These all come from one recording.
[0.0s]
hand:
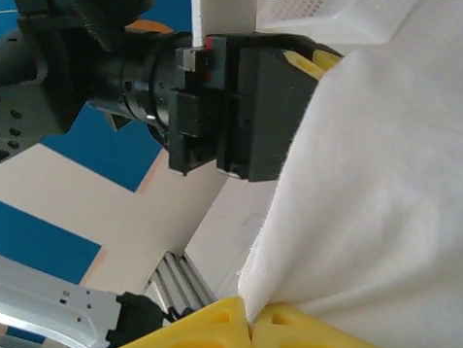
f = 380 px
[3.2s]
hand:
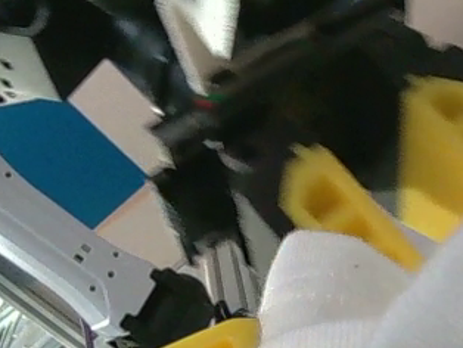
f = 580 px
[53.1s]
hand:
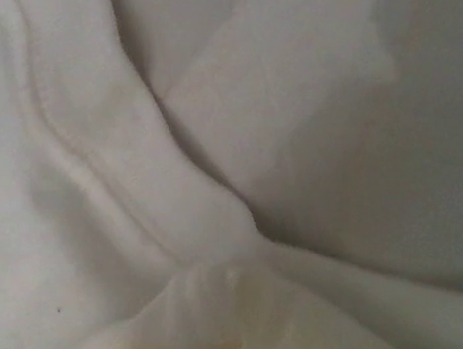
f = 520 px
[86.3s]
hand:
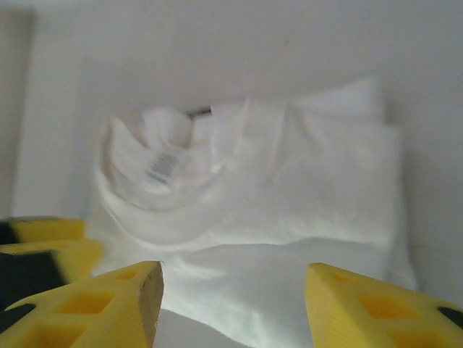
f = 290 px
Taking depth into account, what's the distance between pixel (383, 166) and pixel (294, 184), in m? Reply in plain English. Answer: roughly 0.044 metres
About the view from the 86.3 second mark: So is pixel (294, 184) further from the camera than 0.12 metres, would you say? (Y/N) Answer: Y
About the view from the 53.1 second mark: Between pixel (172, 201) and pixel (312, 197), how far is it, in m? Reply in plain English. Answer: Looks like 0.032 metres.
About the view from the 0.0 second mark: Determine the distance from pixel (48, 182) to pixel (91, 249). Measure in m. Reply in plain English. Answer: About 0.153 metres.
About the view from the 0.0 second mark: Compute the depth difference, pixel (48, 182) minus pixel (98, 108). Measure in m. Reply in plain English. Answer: My estimate is 0.451 metres.
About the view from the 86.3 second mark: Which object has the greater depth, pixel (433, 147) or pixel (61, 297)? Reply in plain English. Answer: Looks like pixel (433, 147).
